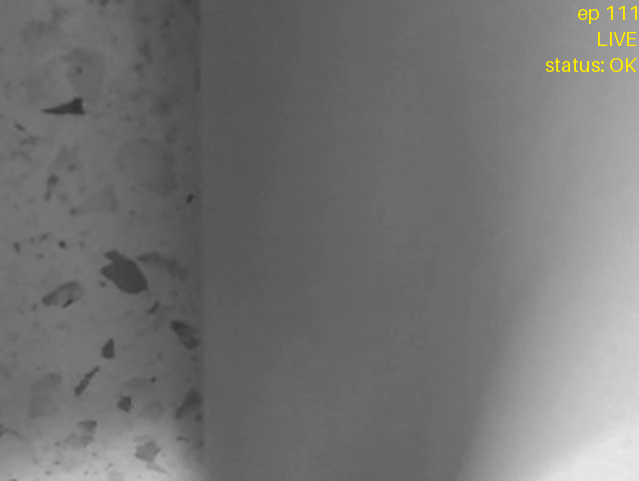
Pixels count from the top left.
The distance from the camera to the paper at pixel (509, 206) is 8 centimetres.
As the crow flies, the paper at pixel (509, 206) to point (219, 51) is 4 centimetres.
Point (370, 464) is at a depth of 9 centimetres.
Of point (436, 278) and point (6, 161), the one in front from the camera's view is point (6, 161).
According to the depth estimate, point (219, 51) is 6 centimetres from the camera.
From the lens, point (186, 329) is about 7 centimetres away.
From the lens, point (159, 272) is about 7 centimetres away.
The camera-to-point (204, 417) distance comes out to 8 centimetres.
